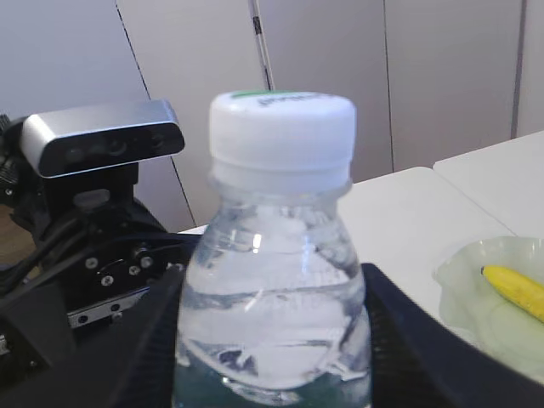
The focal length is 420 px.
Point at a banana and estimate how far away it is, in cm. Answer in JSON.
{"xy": [514, 290], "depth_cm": 53.6}
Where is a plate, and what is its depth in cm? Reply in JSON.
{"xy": [463, 281], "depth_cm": 56.8}
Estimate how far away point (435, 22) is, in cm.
130.3
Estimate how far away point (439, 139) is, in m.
1.514
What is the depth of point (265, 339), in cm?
8.9
